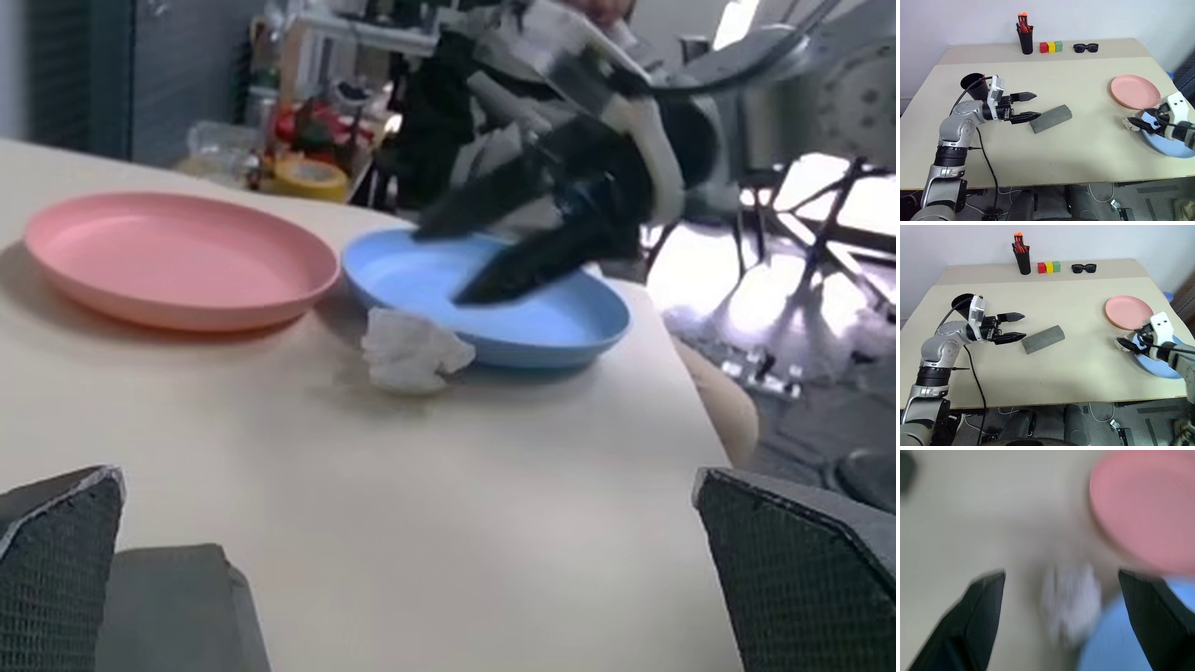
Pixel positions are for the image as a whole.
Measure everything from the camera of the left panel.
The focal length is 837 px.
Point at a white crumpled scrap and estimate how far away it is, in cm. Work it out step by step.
Position in the image: (413, 351)
Opposite edges: (362, 344), (463, 368)
Span in pixels = √((463 − 362)² + (368 − 344)²) = 104 px
Physical span ≈ 5.6 cm
Depth = focal length × physical span ÷ span in pixels = 837 × 5.6 ÷ 104 = 45.1 cm
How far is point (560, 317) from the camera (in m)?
0.569
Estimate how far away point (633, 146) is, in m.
0.367
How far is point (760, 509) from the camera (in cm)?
9.0
